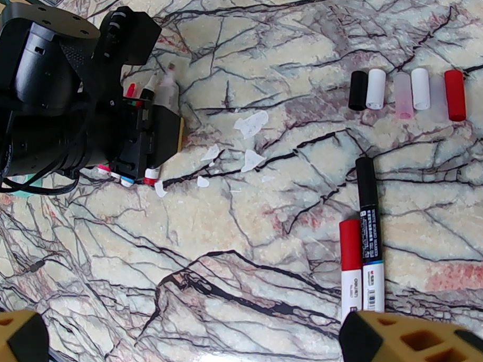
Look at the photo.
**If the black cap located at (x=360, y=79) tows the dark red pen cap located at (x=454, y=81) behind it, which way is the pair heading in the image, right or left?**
Left

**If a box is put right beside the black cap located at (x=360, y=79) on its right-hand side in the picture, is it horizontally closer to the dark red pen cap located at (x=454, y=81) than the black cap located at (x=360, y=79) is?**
Yes

